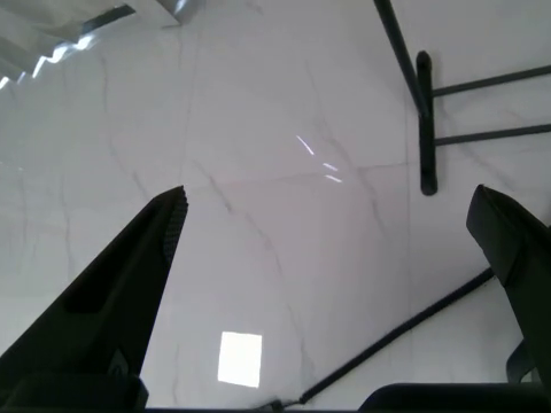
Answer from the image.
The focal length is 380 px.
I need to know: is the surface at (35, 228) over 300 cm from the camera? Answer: no
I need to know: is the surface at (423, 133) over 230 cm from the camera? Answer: no
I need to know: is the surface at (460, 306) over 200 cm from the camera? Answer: no
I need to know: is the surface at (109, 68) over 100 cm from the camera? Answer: yes
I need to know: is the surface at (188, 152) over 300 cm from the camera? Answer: no
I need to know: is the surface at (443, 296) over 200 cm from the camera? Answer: no
